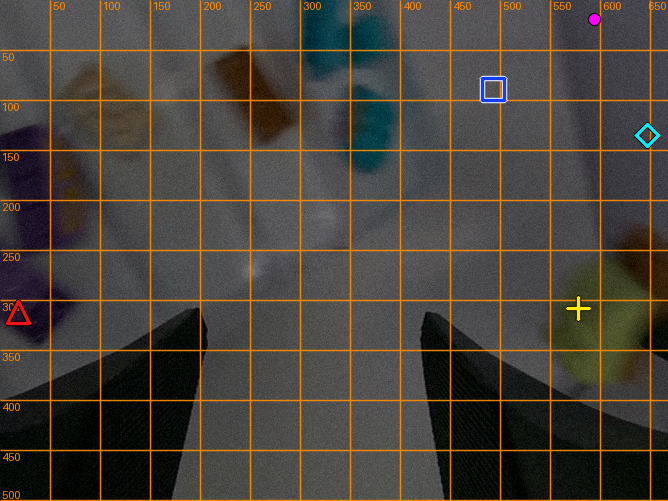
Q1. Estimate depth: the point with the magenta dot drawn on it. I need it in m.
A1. 0.63 m

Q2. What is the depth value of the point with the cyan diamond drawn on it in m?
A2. 0.63 m

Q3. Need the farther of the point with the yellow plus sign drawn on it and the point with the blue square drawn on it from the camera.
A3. the point with the blue square drawn on it

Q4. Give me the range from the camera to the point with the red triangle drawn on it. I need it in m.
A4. 0.28 m

